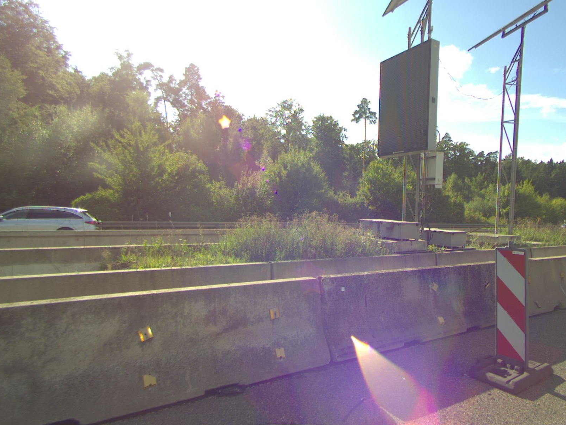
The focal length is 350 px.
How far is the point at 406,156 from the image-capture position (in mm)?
7494

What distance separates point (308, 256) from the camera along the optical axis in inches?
210

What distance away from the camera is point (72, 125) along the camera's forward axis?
130 ft

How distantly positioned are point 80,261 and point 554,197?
71.4 meters

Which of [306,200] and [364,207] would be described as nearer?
[306,200]

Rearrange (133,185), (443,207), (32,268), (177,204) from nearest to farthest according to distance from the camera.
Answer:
(32,268)
(133,185)
(177,204)
(443,207)

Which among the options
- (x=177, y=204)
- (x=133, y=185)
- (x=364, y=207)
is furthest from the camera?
(x=364, y=207)

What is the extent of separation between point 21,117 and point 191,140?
19.2 m

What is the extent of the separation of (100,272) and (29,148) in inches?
1488

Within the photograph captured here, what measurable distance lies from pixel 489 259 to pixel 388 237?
10.6 feet

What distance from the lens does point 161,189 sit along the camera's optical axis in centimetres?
2577

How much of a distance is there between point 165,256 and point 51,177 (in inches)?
1501

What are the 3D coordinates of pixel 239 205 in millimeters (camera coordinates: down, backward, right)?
(-489, -27476, -3424)

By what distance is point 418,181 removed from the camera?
25.7ft

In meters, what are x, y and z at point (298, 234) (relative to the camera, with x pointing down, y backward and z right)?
(0.37, -6.13, 0.27)

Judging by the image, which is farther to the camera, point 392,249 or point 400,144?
point 400,144

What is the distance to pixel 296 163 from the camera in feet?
103

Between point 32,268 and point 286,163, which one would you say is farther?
point 286,163

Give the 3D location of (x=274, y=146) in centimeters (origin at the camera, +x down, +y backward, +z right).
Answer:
(-1170, -6485, -159)

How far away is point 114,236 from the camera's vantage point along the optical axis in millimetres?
10128

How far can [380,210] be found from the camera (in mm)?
35363

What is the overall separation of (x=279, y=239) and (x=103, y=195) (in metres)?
21.3

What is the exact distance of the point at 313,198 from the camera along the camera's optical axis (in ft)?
104
